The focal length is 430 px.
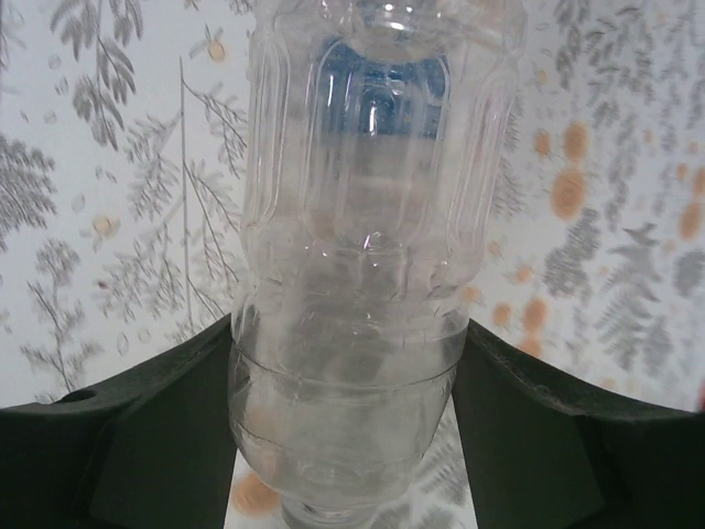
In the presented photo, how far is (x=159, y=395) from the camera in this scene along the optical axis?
7.5cm

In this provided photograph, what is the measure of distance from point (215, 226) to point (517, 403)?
0.199 m

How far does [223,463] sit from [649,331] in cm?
49.1

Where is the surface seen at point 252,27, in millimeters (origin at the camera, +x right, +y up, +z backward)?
(-55, 126, -230)

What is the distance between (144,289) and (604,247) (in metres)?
0.381

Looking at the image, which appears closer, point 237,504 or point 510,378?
point 510,378

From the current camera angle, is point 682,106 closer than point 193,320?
No

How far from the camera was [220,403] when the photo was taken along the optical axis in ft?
0.351

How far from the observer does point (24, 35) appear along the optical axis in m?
0.191

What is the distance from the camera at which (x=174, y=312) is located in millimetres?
241

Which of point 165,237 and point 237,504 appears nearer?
point 165,237

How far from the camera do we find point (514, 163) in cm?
32.9

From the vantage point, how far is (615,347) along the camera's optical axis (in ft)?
1.426

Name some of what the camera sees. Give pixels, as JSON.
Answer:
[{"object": "plain clear plastic bottle", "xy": [369, 254]}]

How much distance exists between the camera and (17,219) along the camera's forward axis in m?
0.202

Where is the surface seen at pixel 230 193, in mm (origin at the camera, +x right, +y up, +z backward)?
(-69, 39, -242)

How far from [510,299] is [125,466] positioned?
13.13 inches

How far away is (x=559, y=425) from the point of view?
0.064 meters
